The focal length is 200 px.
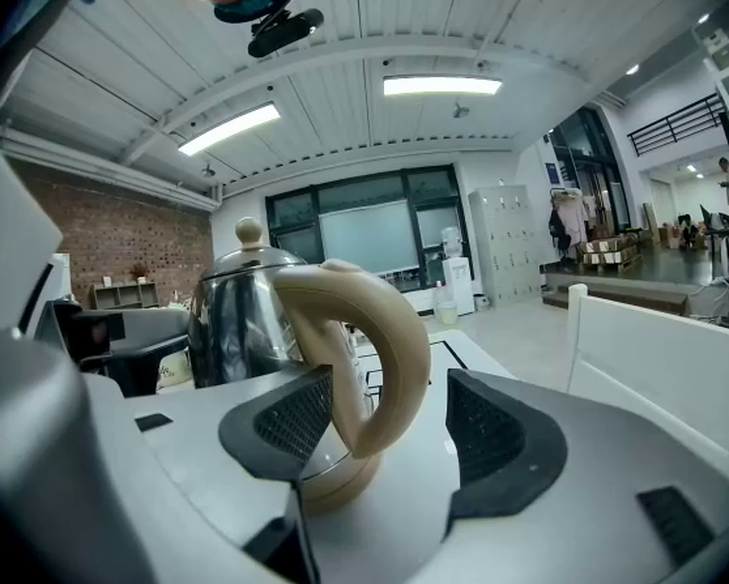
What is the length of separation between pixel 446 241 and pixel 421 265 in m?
0.79

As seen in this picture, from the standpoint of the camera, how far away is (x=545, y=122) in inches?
62.59

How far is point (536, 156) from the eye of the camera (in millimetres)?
2527

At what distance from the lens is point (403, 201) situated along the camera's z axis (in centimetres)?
325.6

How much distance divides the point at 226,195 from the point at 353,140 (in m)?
2.50

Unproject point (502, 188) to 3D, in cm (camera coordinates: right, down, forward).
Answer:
(208.1, -155.2, 232.8)

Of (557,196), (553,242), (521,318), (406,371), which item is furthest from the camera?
(553,242)

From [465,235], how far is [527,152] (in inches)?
89.81

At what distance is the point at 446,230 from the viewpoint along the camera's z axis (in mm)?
2637

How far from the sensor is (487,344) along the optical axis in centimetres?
177.5

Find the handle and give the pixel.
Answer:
(384, 349)

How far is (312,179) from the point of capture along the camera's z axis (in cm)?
314.6

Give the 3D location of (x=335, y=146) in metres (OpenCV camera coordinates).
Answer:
(-0.517, -2.286, 2.665)

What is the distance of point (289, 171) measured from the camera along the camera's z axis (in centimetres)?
293.2

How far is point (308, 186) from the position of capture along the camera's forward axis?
334.4 centimetres

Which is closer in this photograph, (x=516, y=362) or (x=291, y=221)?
(x=516, y=362)

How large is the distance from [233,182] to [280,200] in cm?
95.6

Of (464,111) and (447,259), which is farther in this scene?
(447,259)
